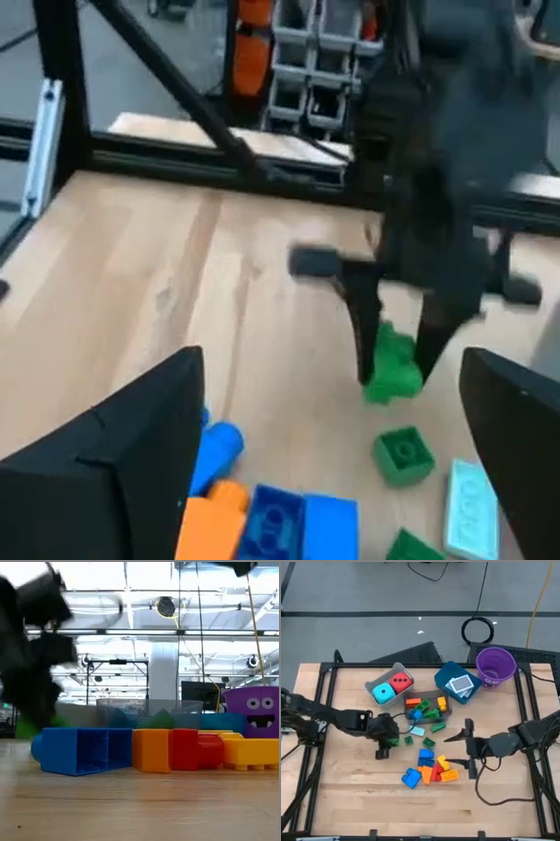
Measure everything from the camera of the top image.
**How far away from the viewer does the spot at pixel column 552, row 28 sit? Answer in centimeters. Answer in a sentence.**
The estimated depth of the spot at pixel column 552, row 28 from the camera is 191.8 centimeters.

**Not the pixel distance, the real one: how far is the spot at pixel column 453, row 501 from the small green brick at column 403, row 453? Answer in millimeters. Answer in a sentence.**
A straight line from the spot at pixel column 453, row 501 to the small green brick at column 403, row 453 would be 44 millimeters long.

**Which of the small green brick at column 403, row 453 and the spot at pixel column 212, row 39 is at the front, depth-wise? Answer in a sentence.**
Of the small green brick at column 403, row 453 and the spot at pixel column 212, row 39, the one in front from the camera's view is the small green brick at column 403, row 453.

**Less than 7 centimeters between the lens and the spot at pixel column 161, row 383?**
No.

